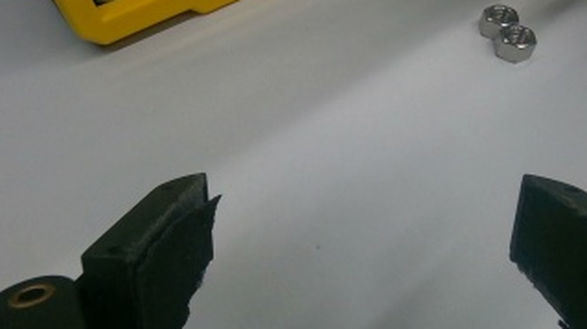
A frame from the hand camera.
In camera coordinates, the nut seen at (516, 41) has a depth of 9.7 in.
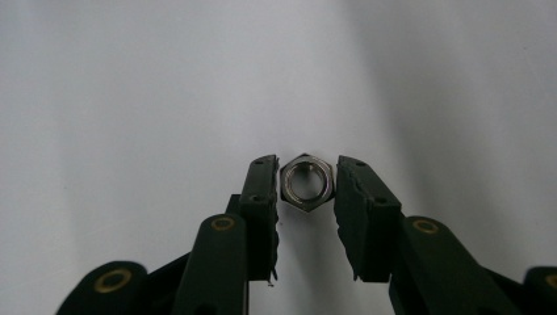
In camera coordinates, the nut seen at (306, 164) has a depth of 3.9 in.
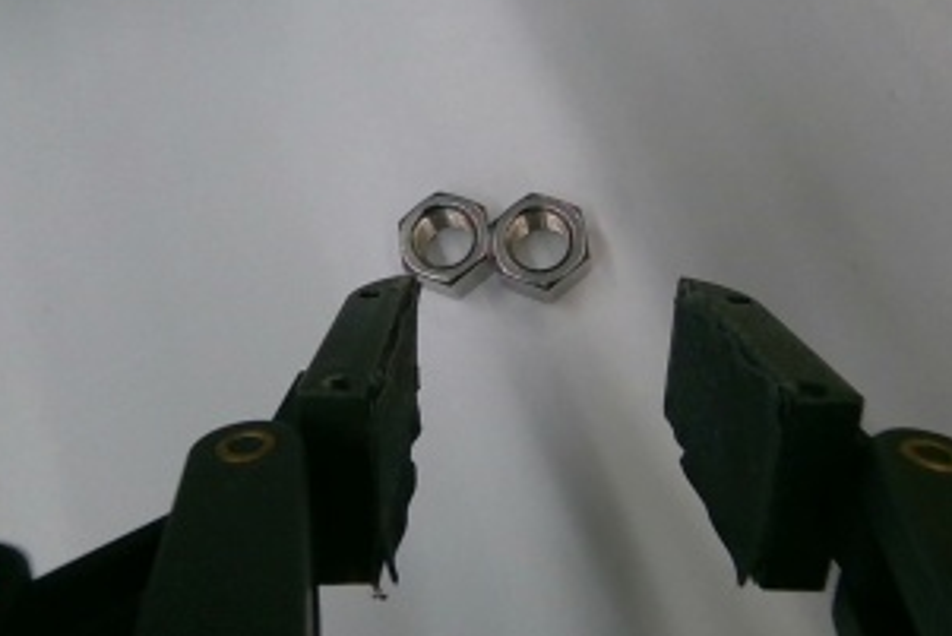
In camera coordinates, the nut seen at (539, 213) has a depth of 6.3 in.
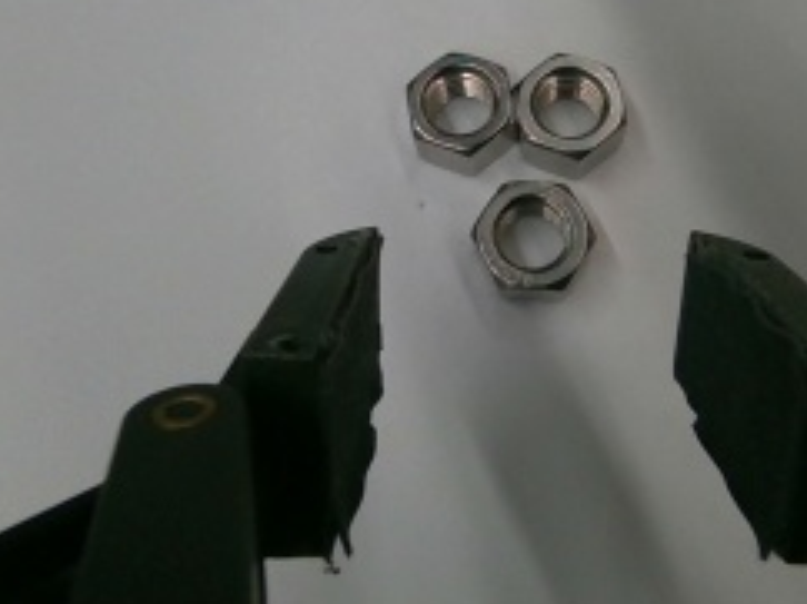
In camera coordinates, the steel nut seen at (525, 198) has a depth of 5.6 in.
